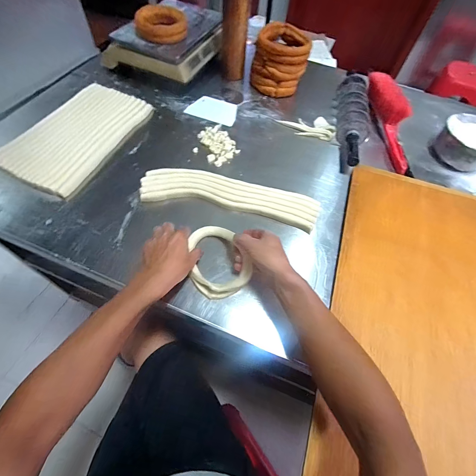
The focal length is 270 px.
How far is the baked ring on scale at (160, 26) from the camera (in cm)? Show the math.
Endpoints: (134, 24), (187, 24)
Physical size ≈ 15.8 cm
Size in pixels = 187 − 134 = 53 px
Distance from the camera = focal length × physical size ÷ size in pixels = 270 × 15.8 ÷ 53 = 80.5 cm
